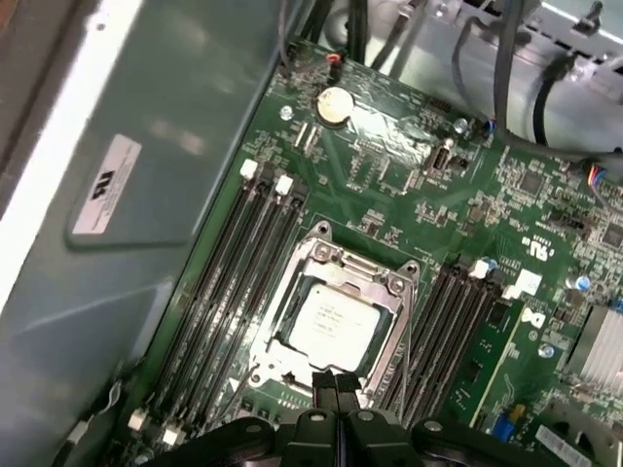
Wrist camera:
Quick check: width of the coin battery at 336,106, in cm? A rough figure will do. 2cm
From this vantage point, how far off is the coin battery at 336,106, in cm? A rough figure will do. 22cm
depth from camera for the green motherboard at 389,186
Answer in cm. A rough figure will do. 22cm
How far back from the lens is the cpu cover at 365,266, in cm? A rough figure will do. 22cm
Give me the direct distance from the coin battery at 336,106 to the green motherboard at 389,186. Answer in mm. 54mm
